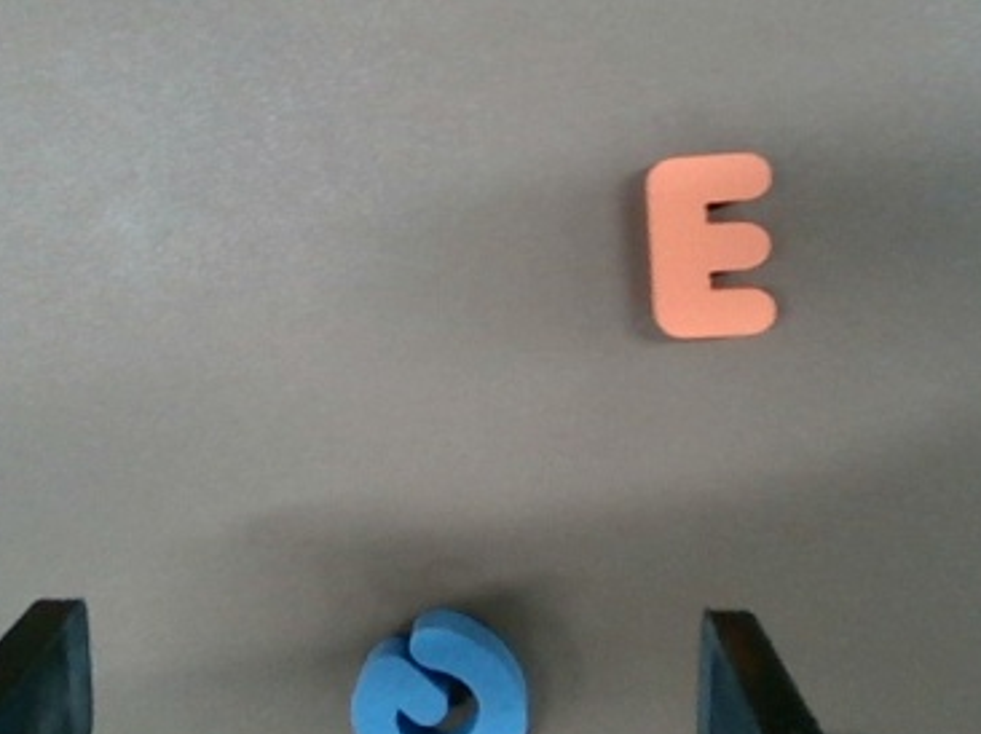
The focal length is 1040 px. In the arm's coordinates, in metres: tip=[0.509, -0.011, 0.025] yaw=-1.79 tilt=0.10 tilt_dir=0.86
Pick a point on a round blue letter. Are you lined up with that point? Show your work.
Round blue letter: pixel (440, 700)
Where the gripper would land: (421, 587)
Offset right in the image ≈ 0.004 m
Offset up in the image ≈ -0.020 m
Image right, in the arm's axes = (cos(yaw), sin(yaw)) = (cos(-1.79), sin(-1.79)) = (-0.217, -0.976)
Image up, in the arm's axes = (-sin(yaw), cos(yaw)) = (0.976, -0.217)
Move = offset right × image right + offset up × image up = 0.004 × (-0.217, -0.976) + (-0.020) × (0.976, -0.217) = (-0.020, 0.000) m
Target = tip + move = (0.509, -0.011) + (-0.020, 0.000) = (0.489, -0.011) m
Length of the move = √((-0.020)² + 0.000²) = 0.02000 m
Lined up (within 0.02 m)? 0.02000 ≥ 0.02, so no
